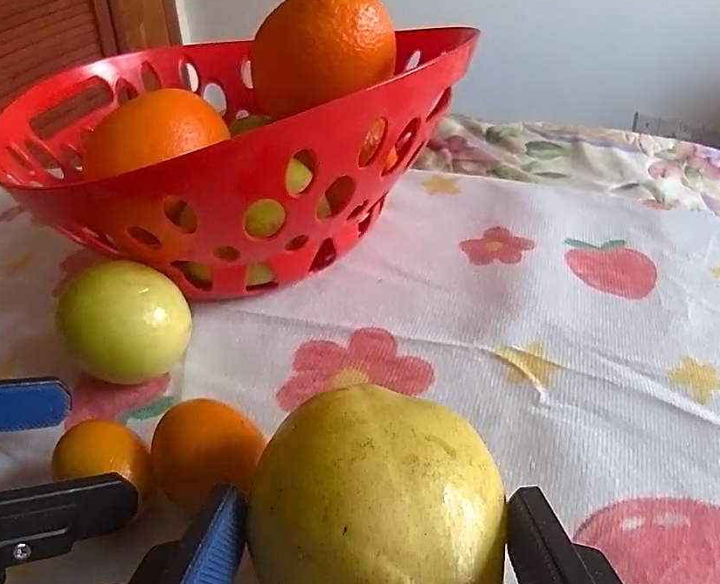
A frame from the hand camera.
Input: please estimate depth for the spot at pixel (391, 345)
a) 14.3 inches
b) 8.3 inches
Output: b)
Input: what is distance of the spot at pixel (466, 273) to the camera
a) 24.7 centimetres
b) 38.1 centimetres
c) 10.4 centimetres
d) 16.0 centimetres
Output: a)
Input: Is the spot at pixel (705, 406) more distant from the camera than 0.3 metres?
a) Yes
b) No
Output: b)
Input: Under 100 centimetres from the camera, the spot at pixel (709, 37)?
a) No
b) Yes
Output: a)
